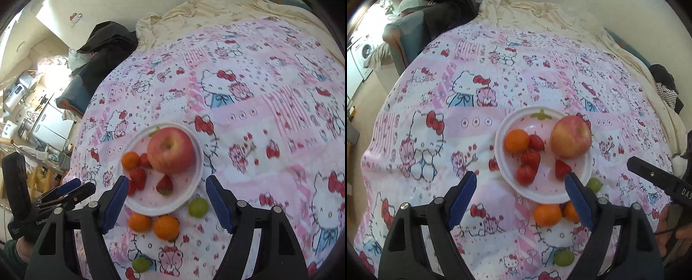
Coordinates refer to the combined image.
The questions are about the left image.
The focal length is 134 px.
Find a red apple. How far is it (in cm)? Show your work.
Pixel: (171, 149)
Opposite edges: (161, 129), (179, 173)
Size in pixels = sqrt((179 - 161)^2 + (173 - 129)^2) = 48 px
Real size ≈ 8.1 cm
Depth = focal length * real size / size in pixels = 134 * 8.1 / 48 = 22.6 cm
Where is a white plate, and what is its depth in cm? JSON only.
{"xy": [194, 185], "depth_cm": 20.7}
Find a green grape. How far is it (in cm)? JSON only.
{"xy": [198, 207], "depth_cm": 18.0}
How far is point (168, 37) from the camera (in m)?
0.723
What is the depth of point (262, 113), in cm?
19.3
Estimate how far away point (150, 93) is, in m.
0.393
